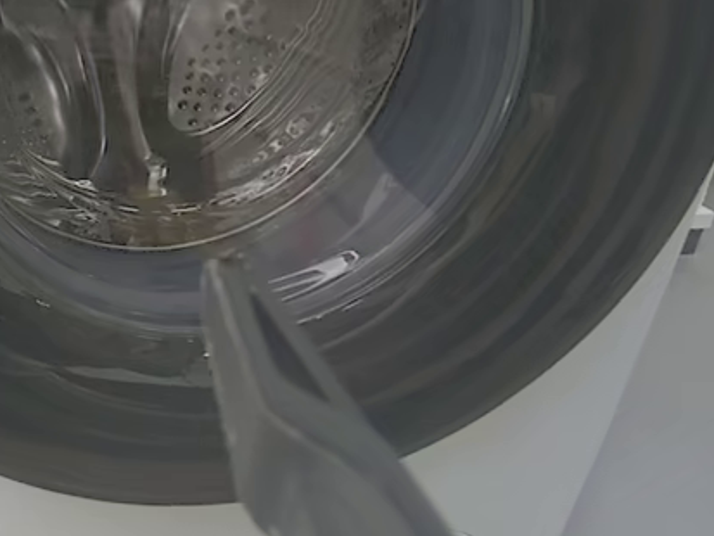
[request] Guess how far the spot at pixel (495,268) is from the lens. Answer in cm.
[reply] around 52.5 cm
[request] Tell me whether the spot at pixel (612,529) is closer to the camera than the spot at pixel (457,159).
[reply] nope
[request] How far are the spot at pixel (538,298) and the spot at pixel (97,180) from each other? Answer in cm.
[reply] around 25.6 cm
[request] Can you tell how far the spot at pixel (538,298) is from the camera? Answer in cm.
[reply] around 53.4 cm
[request] Let me check the distance from the spot at pixel (612,529) to the spot at pixel (495,268). Answer in cm.
[reply] around 50.2 cm
[request] What is the distance between the camera and the spot at pixel (704,87)? Answer in cm.
[reply] around 49.3 cm
